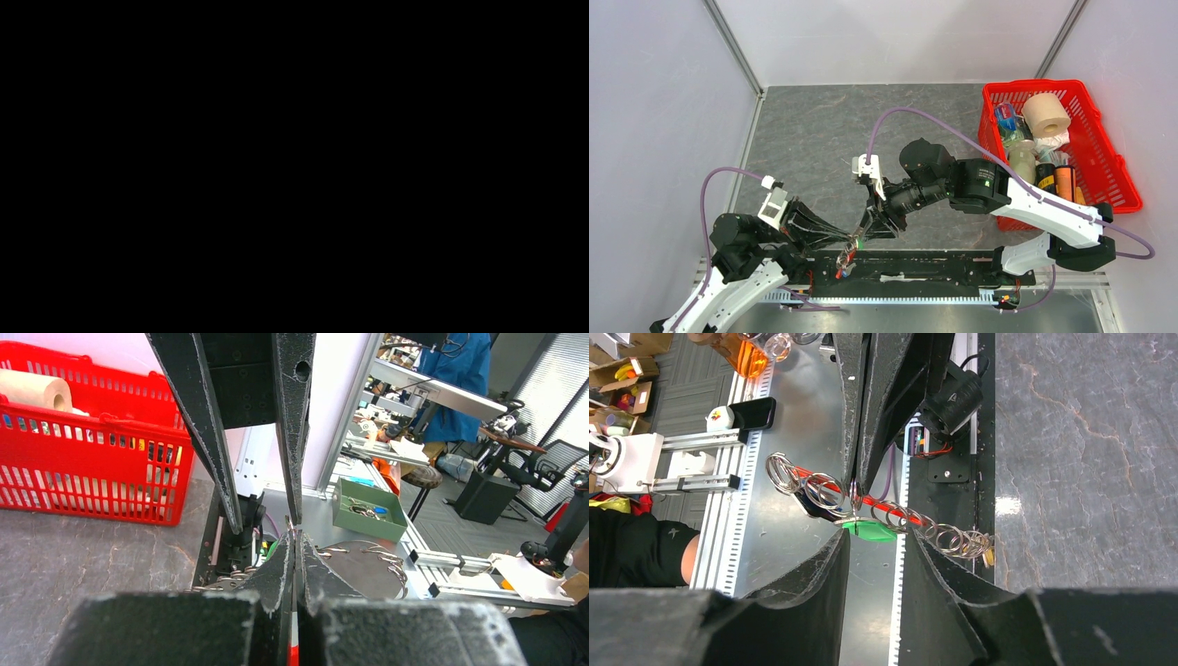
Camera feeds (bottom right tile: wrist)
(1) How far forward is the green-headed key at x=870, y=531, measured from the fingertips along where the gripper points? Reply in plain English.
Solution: About 0.5 inches, forward only.
